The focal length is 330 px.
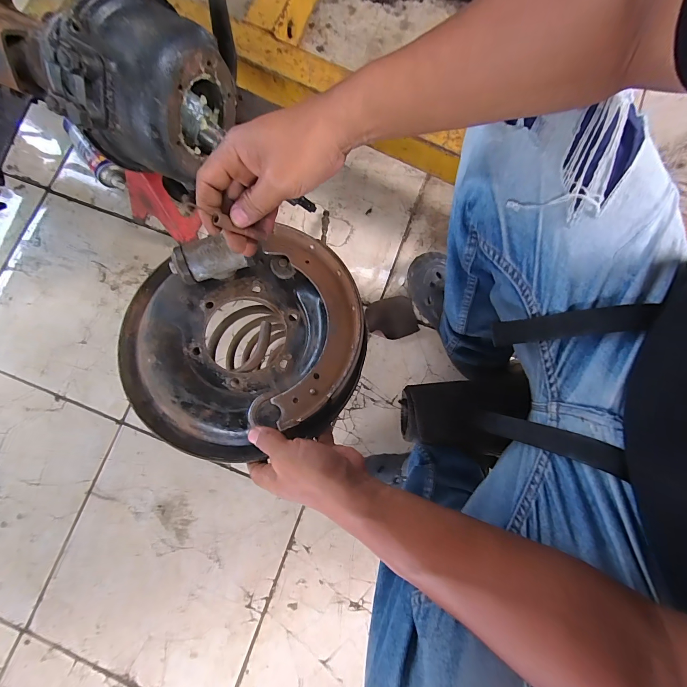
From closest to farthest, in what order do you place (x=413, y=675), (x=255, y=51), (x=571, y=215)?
(x=413, y=675), (x=571, y=215), (x=255, y=51)

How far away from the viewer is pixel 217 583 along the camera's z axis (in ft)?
2.000

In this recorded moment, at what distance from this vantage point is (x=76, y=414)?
2.184 feet

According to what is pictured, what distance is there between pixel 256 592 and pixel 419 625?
483mm

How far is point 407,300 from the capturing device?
0.688 metres

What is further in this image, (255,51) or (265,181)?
(255,51)

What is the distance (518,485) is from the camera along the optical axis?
13.09 inches

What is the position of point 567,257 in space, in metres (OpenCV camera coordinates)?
(0.209, -0.080, 0.303)

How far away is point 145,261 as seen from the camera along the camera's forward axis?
0.713 m

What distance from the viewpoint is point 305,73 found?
59.1 centimetres

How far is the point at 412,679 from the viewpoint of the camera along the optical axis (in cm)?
23.5

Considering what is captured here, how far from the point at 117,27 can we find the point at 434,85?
34.1cm

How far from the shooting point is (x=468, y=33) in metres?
0.220

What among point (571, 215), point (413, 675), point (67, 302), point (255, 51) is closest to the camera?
point (413, 675)

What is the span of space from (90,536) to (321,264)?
27.74 inches

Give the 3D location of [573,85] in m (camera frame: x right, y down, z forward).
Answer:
(0.165, -0.185, 0.234)

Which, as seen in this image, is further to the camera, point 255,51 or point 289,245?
point 255,51

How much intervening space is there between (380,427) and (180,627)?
51.5 centimetres

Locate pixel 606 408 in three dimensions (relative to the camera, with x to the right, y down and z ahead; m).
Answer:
(0.239, 0.059, 0.295)

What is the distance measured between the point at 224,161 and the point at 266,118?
0.045 metres

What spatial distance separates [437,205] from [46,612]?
44.21 inches

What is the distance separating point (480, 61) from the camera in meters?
0.226
